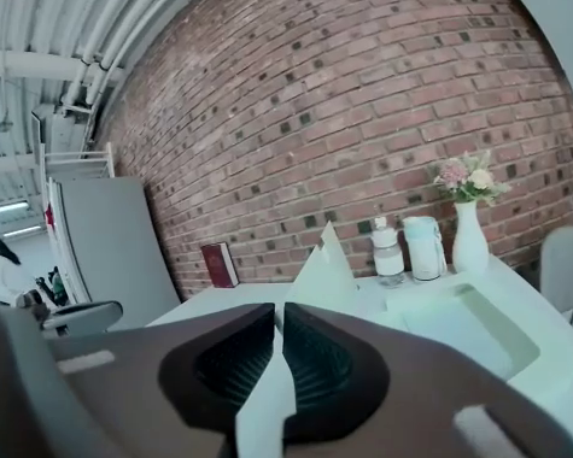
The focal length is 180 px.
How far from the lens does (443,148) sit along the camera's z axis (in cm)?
41.5

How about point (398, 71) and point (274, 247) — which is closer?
point (398, 71)

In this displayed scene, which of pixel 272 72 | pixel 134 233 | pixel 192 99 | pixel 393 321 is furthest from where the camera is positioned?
pixel 134 233

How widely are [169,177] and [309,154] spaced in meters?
0.83

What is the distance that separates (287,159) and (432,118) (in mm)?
491

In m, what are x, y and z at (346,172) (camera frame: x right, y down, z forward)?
(0.195, -0.178, 0.553)

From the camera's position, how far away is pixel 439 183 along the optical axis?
0.36 meters

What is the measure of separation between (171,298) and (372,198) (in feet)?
4.08

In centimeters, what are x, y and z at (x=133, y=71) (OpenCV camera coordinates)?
(-126.4, -126.9, 89.0)

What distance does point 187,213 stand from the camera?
0.92 metres

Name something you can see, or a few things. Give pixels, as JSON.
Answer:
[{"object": "cover", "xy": [325, 266]}]

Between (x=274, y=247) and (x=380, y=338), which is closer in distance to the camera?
(x=380, y=338)

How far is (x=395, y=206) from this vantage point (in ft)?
1.71

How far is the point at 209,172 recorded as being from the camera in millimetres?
780

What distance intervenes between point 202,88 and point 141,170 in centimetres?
77.0

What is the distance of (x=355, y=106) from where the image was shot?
1.589ft

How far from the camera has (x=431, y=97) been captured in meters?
0.38

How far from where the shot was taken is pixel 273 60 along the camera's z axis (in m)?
0.53
